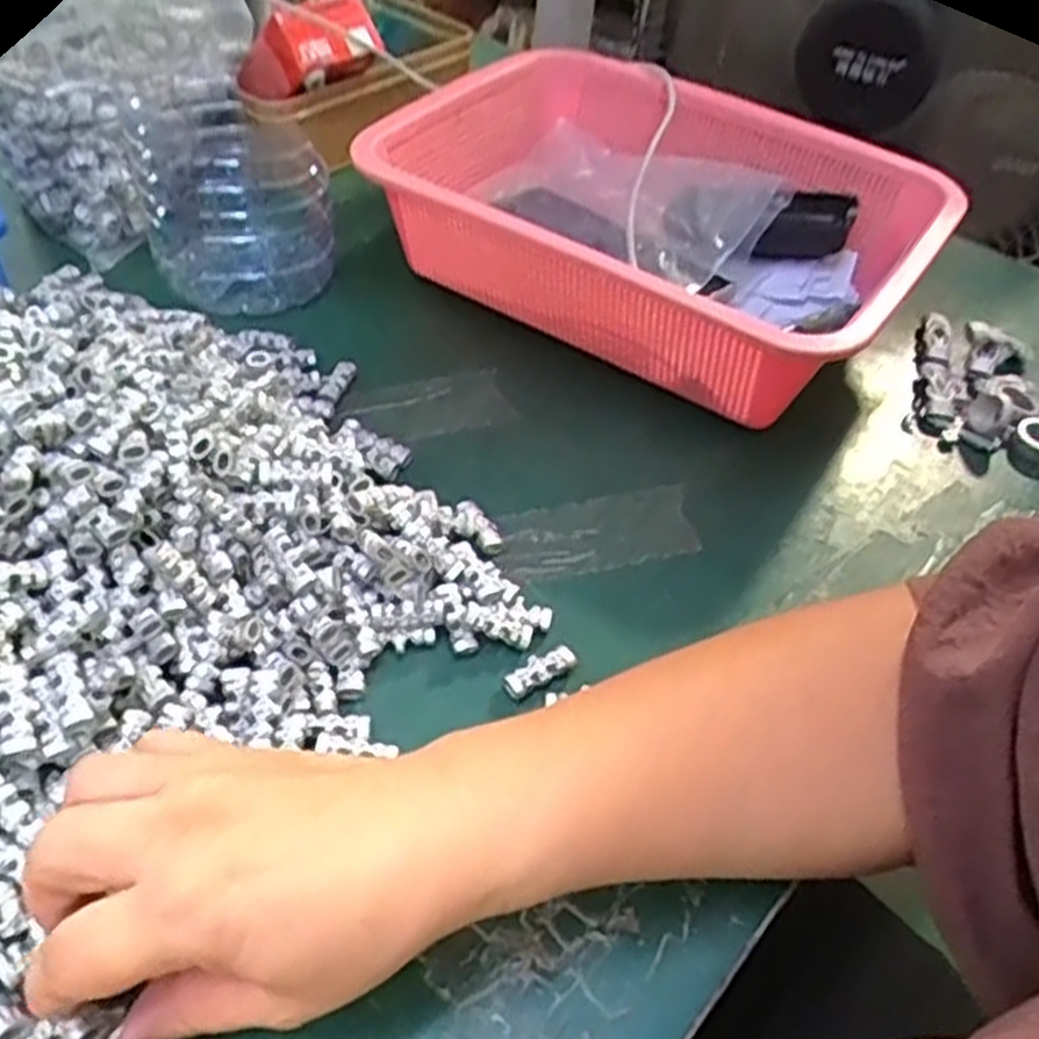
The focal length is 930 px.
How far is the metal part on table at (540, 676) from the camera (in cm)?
37.7
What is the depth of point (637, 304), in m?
0.502
